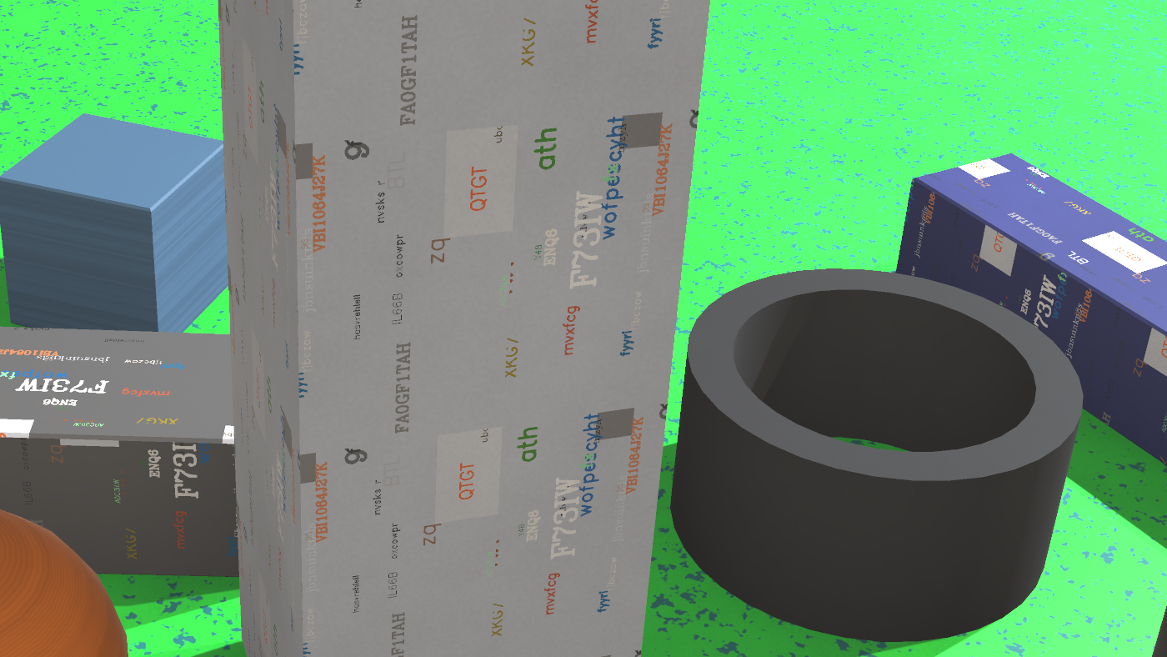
Point column 575, row 35 from point column 732, row 637, distance? Give it in centimeters.

19.4 cm.

depth from camera for the block @ column 115, row 228
Give it in centimeters.

52.2 cm.

Could you tell me how far apart point column 208, row 226 and the block @ column 115, row 228 really are? Give it in centimeters.

3.8 cm.

Tell me if point column 575, row 35 is nearer to the camera than 18 cm. Reply YES or NO.

NO.

Give me the direct distance from point column 969, row 591 to point column 614, row 472. Give it in centimeters.

13.3 cm.

Quick check: how far is point column 404, row 483 from point column 219, row 308? Give it in centimeters.

24.1 cm.

Tell me the distance from the viewpoint to point column 969, row 591. Give it in centimeters.

45.0 cm.

